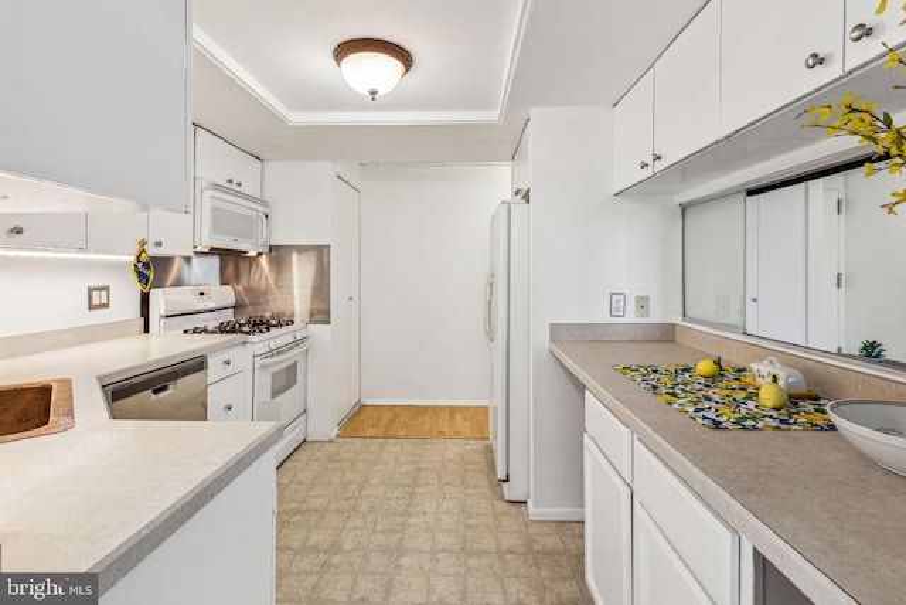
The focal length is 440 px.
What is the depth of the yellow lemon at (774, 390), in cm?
126.8
